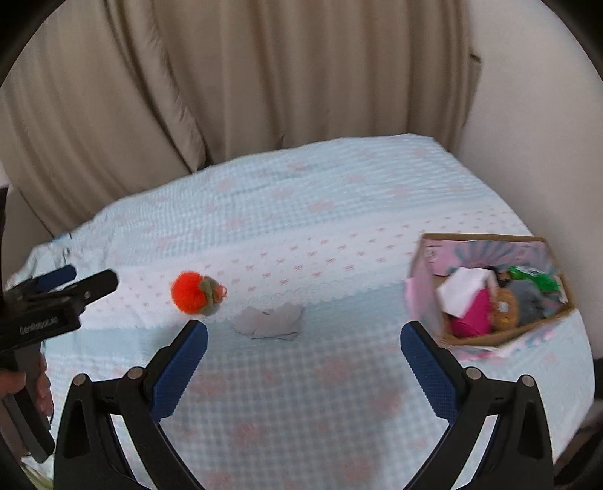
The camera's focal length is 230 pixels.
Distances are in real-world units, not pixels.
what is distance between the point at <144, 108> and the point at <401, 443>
1081 millimeters.
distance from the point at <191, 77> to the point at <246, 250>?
679 millimeters.
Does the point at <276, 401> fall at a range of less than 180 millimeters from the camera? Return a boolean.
False
